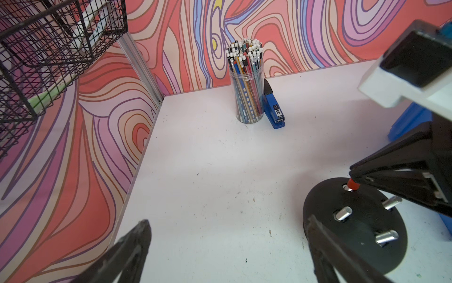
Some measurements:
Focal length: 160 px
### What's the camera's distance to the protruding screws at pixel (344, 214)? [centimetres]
20 cm

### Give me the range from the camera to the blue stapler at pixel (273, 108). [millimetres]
431 mm

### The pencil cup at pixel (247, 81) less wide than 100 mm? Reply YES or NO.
YES

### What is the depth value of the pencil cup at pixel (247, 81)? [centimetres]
37 cm

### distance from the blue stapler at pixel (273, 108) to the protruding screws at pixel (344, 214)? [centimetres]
29 cm

